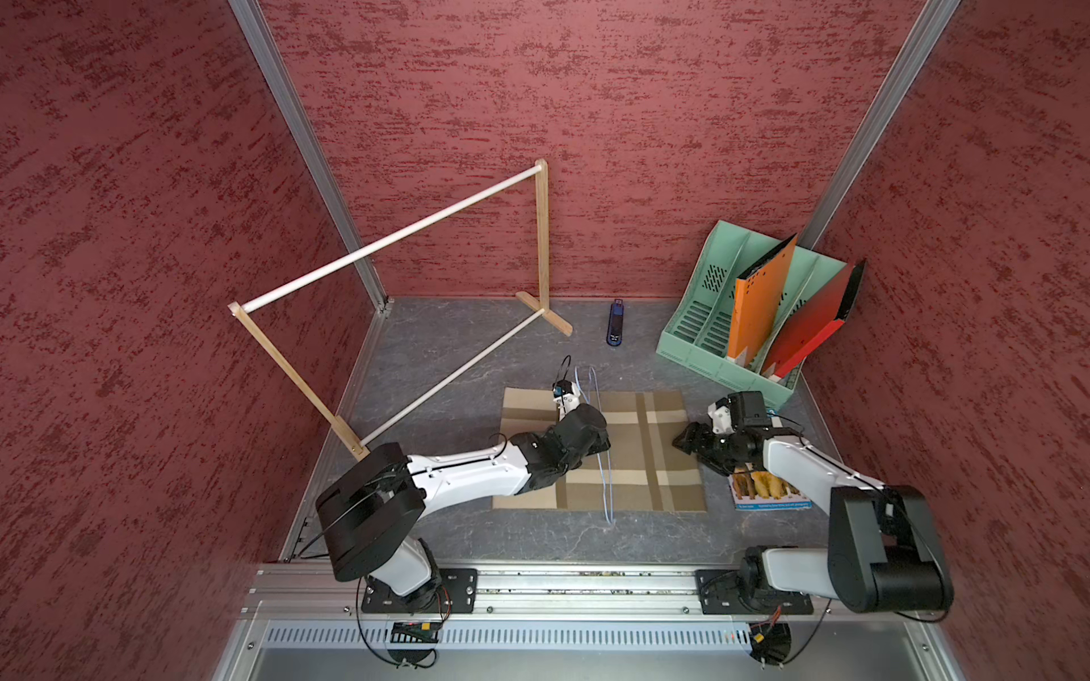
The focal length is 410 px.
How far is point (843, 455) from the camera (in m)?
0.976
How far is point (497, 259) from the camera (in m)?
1.153
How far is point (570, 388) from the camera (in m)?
0.783
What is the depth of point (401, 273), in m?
1.196
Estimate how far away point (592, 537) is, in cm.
81.9
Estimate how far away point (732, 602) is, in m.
0.742
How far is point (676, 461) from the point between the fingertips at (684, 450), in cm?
3.6
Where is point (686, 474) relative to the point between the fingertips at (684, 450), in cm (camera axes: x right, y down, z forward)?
-0.4, 4.3, -2.6
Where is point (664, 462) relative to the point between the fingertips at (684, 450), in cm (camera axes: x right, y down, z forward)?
-4.7, 2.3, -0.7
